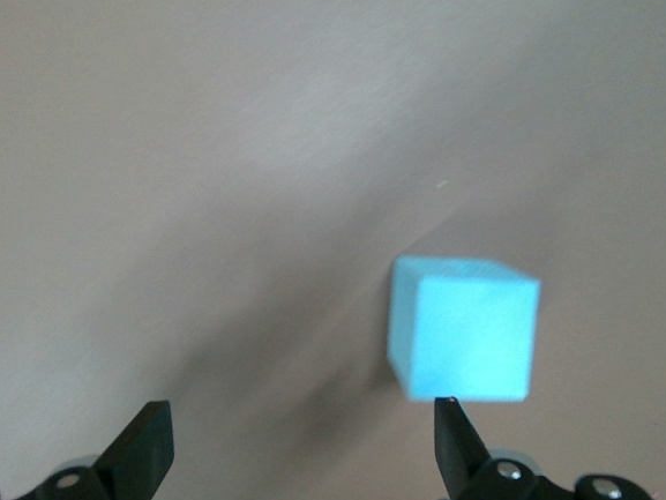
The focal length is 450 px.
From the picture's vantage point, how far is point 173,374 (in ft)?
0.885

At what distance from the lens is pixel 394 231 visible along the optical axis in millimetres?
266

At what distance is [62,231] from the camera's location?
25.4 cm

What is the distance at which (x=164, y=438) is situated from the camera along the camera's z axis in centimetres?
14.3

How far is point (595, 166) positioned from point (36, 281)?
33.8 cm

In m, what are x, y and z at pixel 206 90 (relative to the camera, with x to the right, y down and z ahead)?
(-0.071, -0.089, 0.248)

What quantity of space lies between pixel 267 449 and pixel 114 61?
9.65 inches

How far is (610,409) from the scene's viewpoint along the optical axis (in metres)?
0.291

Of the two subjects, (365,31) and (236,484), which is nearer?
(365,31)

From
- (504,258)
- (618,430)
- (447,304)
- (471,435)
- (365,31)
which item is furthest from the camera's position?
(618,430)

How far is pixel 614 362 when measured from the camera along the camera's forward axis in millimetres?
287

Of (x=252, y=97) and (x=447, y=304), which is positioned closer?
(x=447, y=304)

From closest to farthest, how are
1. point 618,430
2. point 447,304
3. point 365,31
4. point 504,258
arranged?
point 447,304 → point 365,31 → point 504,258 → point 618,430

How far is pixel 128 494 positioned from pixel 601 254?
0.279 metres

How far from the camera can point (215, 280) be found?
0.263 meters

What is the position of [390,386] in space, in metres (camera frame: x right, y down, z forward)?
(0.036, 0.085, 0.280)

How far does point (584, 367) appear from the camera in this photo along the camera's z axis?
11.27 inches

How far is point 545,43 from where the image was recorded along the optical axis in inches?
10.06

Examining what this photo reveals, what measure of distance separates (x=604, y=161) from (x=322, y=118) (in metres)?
0.172

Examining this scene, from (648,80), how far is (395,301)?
7.92 inches

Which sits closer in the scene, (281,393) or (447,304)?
(447,304)

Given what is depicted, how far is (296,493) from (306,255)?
0.154 meters

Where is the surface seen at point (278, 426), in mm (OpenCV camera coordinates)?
(-34, 110, 279)
